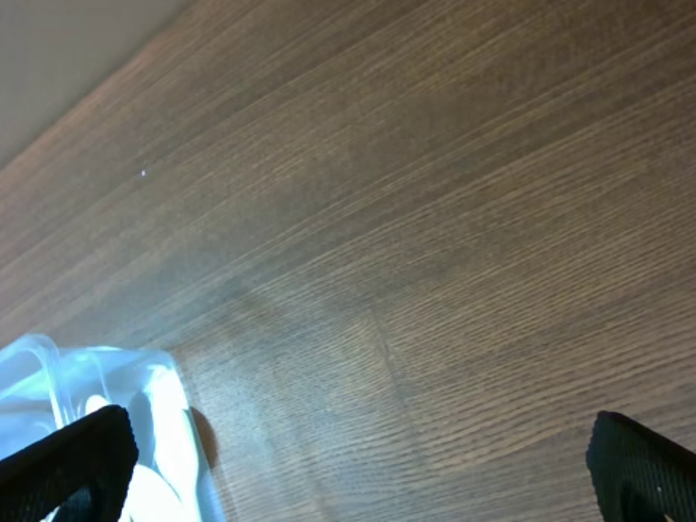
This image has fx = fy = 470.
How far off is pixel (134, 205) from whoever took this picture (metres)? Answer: About 0.379 m.
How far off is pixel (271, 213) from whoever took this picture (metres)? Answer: About 0.322 m.
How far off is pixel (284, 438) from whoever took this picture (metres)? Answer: About 0.297 m.
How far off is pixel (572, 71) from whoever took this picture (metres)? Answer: About 0.252 m.
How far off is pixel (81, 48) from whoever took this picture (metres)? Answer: About 0.382 m.
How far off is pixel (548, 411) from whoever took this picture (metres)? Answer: About 0.237 m.
